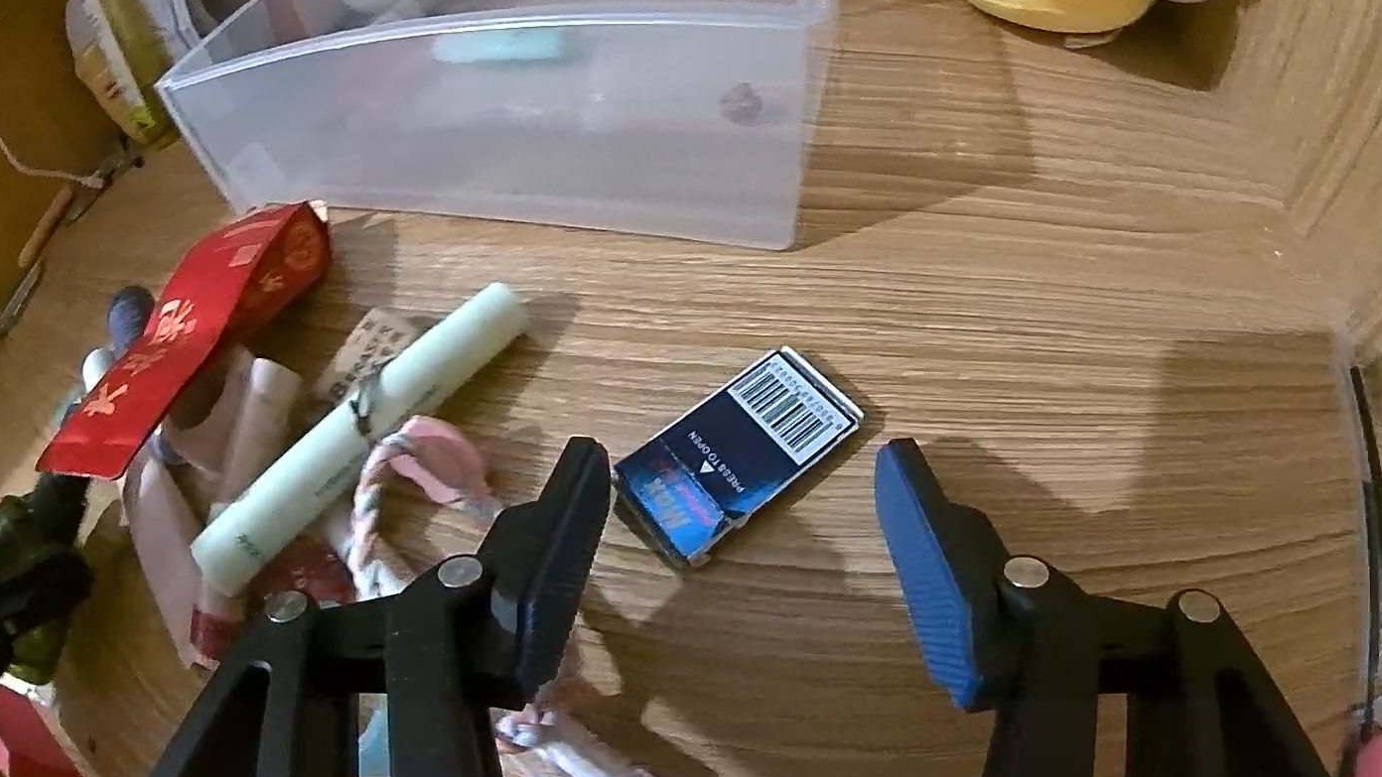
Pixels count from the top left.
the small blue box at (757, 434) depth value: 12.7 cm.
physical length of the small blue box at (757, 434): 5.2 cm.
